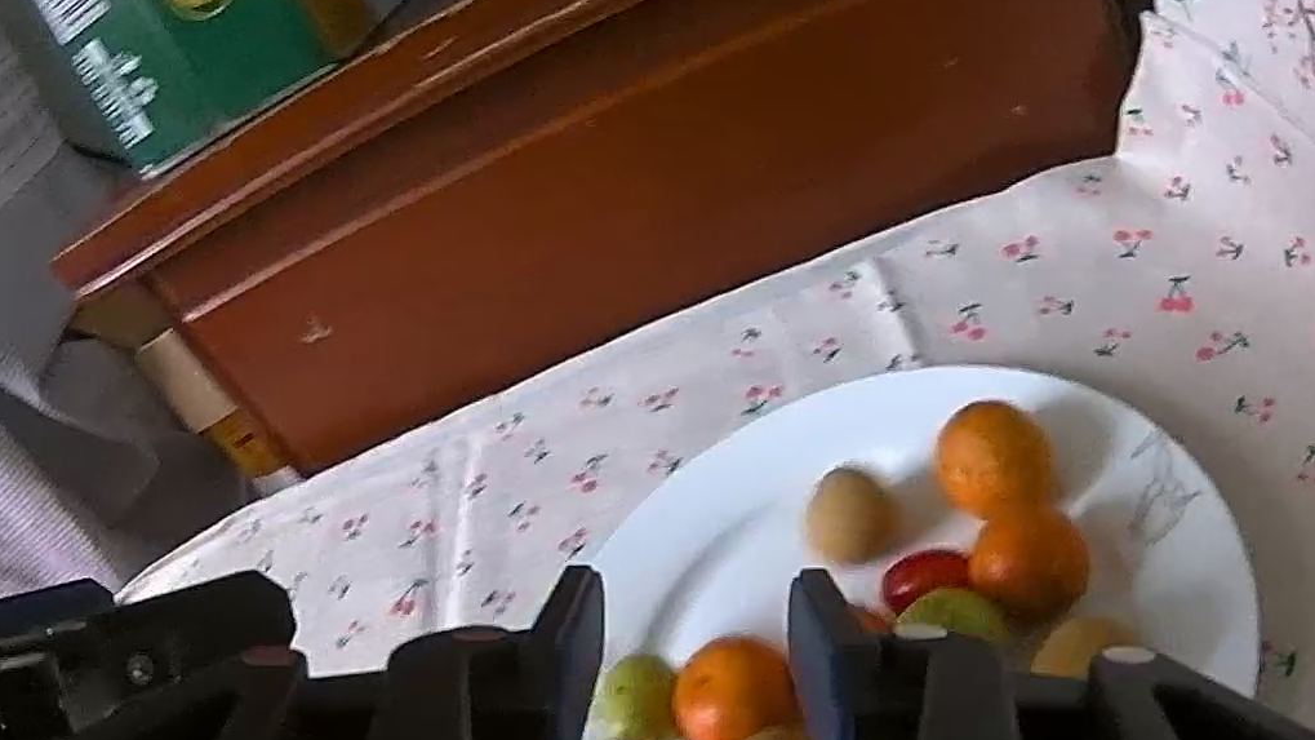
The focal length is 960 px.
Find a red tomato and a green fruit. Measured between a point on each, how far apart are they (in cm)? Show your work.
Red tomato: at (918, 571), depth: about 24.6 cm
Green fruit: at (638, 717), depth: about 24.9 cm
Gap across the image: about 8.5 cm
Depth gap = 24.9 - 24.6 = 0.3 cm
Distance = sqrt(gap across the image^2 + depth gap^2) = sqrt(8.5^2 + 0.3^2) = 8.5 cm
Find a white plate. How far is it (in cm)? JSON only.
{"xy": [710, 554], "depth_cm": 30.6}
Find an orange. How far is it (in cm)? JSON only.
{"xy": [990, 450], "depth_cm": 25.2}
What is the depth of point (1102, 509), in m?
0.25
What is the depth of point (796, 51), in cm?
34.9
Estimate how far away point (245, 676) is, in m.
0.08
